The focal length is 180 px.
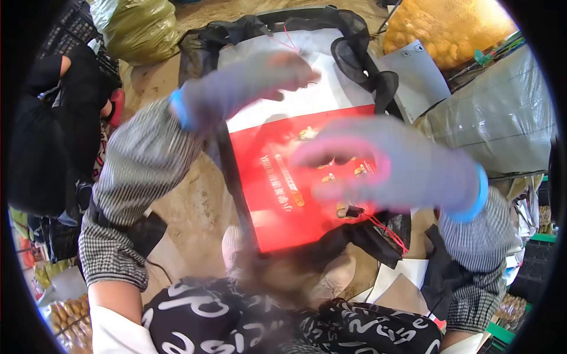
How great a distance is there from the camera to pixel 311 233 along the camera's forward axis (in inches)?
8.26

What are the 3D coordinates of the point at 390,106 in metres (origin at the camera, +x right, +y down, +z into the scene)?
(0.199, -0.143, 0.288)

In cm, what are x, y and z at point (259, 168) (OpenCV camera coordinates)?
(-3.9, -1.7, 25.7)

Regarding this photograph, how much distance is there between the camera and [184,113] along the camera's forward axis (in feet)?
0.42

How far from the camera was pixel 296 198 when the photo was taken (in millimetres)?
234

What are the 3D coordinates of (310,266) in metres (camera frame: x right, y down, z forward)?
(0.066, 0.247, 0.483)

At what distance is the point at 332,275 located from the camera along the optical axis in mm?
483

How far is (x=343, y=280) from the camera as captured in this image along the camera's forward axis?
49.7cm

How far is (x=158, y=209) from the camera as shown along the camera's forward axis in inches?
21.32

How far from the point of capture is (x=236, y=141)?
27.6 centimetres

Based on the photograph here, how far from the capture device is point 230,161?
0.24m

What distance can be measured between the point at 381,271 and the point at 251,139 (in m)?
0.60

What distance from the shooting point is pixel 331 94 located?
312 mm
